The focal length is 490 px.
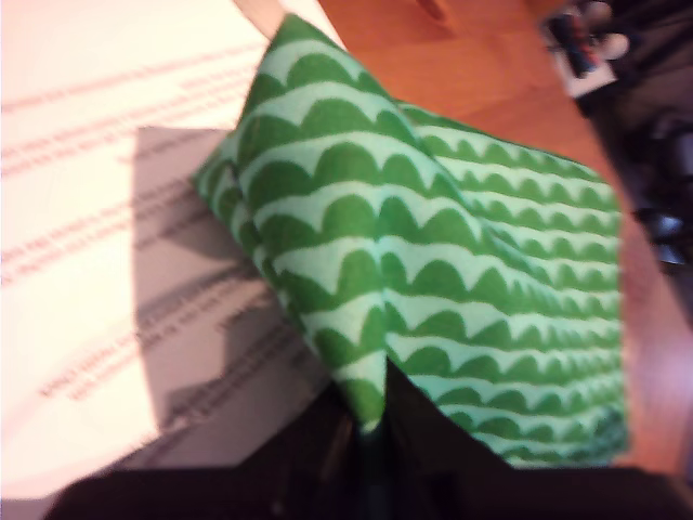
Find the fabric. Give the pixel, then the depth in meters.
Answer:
(433, 249), 0.133 meters

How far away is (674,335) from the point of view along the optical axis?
0.381 metres

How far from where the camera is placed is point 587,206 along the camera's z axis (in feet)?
0.734

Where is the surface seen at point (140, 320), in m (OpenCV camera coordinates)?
(-0.063, 0.016, 0.145)

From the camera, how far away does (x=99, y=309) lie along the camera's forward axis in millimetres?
139

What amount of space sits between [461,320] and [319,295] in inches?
2.28

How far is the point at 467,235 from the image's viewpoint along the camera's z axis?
138mm

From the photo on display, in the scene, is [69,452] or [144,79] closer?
[69,452]

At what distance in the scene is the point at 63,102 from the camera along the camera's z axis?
15.0 cm

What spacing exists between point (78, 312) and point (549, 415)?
161 mm

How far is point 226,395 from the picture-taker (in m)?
0.153

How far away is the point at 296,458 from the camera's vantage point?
3.23 inches

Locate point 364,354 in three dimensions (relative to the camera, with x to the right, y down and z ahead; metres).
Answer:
(0.002, 0.018, 0.100)

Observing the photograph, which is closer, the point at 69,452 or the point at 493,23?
the point at 69,452

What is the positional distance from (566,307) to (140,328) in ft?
0.531

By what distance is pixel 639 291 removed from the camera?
14.40 inches

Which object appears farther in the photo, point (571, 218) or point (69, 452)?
point (571, 218)

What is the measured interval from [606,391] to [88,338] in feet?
0.659
